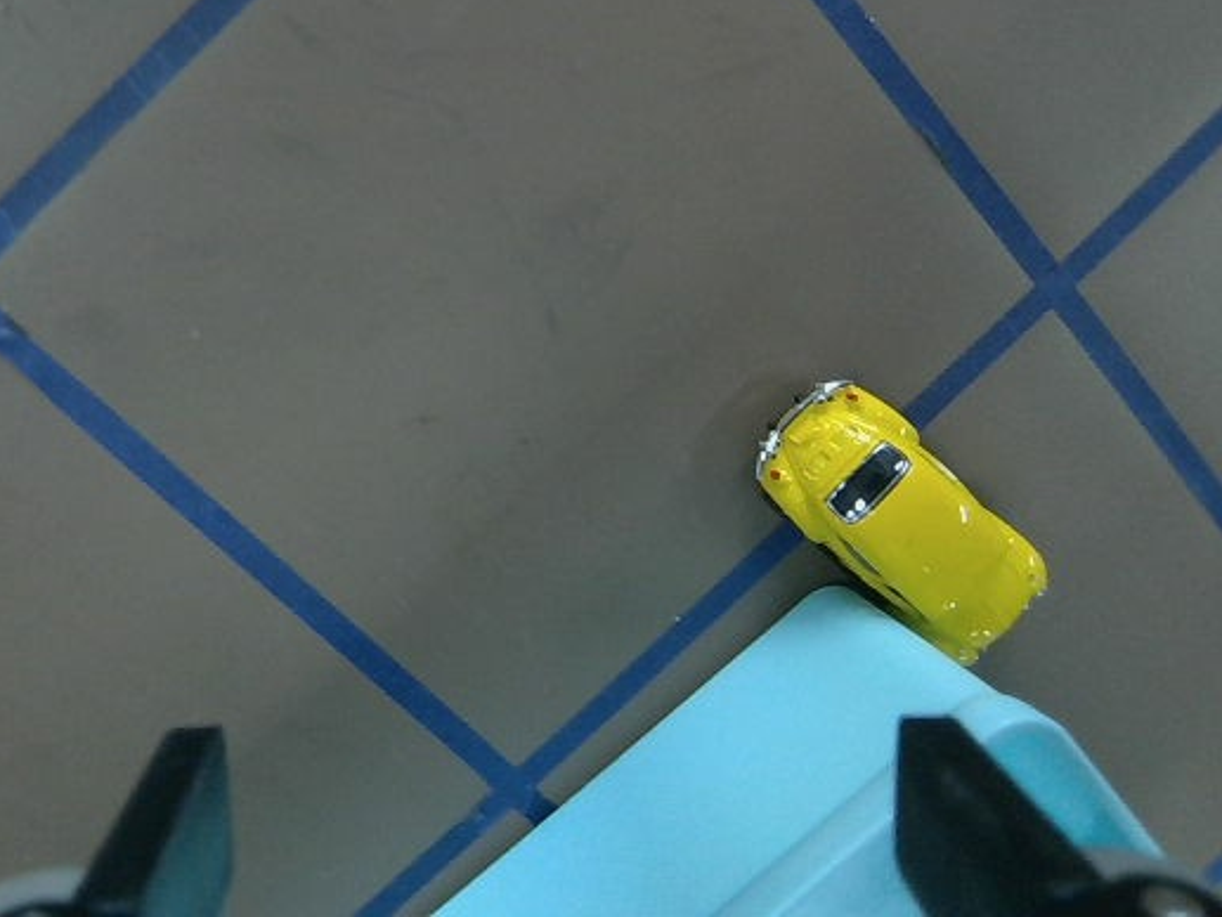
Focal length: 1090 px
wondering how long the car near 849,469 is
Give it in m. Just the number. 0.099
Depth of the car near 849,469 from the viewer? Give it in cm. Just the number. 32.4
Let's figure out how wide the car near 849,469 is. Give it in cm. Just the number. 4.2
